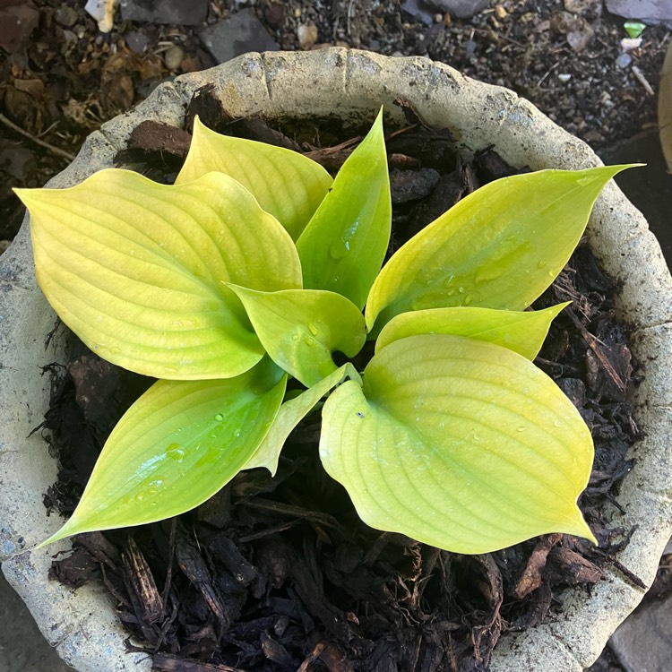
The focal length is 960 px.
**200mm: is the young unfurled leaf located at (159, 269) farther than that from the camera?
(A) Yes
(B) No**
A

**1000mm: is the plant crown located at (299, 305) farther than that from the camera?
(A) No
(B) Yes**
A

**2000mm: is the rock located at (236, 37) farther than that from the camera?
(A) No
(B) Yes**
A

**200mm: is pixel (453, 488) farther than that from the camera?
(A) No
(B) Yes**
B

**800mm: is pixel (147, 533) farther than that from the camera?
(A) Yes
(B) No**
B

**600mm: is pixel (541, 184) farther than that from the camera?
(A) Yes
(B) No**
B

